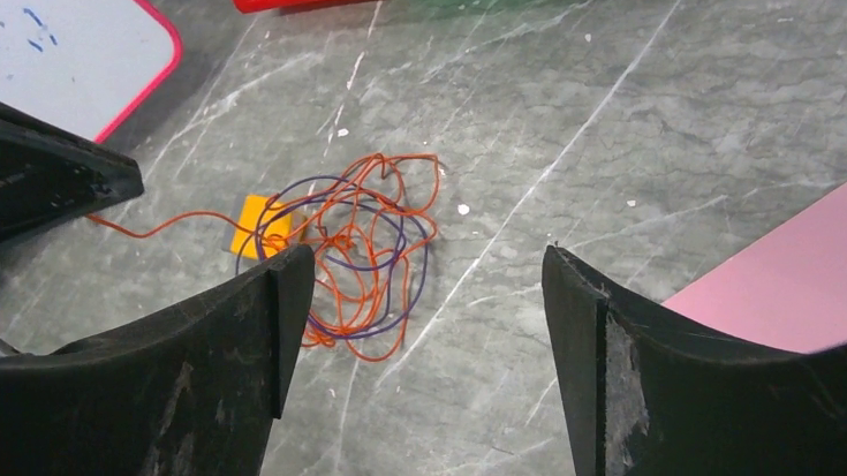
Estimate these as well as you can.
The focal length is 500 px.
Input: If a marble started at the pink clipboard near (x=825, y=282) and rolled straight toward the right edge of the photo, would it cross the photo's centre line?
Output: No.
Input: If you stood in front of the camera looking at it, would the pink clipboard near (x=825, y=282) be on your left?
Output: Yes.
